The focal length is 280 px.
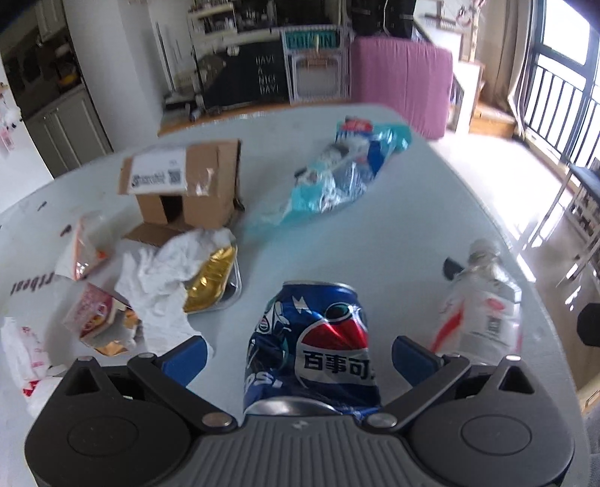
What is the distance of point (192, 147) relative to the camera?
216 millimetres

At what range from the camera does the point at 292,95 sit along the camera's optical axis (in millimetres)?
1682

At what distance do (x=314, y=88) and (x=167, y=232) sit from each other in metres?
1.88

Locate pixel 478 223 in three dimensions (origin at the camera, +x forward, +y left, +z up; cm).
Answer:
(25.5, -19.2, 5.4)

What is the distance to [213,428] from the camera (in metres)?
0.06

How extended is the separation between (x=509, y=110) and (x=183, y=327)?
10.276 feet

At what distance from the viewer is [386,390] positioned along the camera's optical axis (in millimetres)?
162

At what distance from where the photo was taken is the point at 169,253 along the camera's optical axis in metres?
0.20

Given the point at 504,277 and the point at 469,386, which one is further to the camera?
the point at 504,277

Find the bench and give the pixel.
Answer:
(393, 232)

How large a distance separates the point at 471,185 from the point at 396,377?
178.9 cm

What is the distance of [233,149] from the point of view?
23.4 cm

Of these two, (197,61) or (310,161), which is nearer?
(310,161)

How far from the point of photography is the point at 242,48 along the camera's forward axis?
1407 millimetres

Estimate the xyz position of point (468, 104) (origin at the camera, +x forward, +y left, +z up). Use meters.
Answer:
(1.718, -1.410, 1.420)

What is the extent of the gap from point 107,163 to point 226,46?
1.62 meters

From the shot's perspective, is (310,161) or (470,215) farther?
(310,161)

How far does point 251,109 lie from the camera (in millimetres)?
1765
